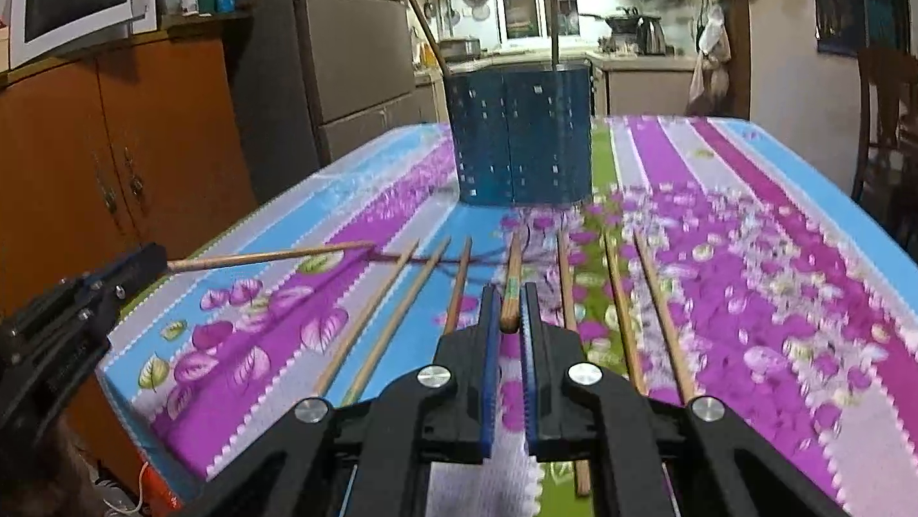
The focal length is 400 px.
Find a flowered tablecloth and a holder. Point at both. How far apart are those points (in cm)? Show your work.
Flowered tablecloth: pixel (765, 268), depth ≈ 26.3 cm
Holder: pixel (520, 135), depth ≈ 38.3 cm
Difference in the image plane ≈ 22.5 cm
Depth difference = 38.3 − 26.3 = 12.0 cm
Distance = √(difference in the image plane² + depth difference²) = √(22.5² + 12.0²) = 25.5 cm
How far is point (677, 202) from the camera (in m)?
0.390
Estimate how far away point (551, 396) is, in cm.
7.4
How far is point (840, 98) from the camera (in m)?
1.261
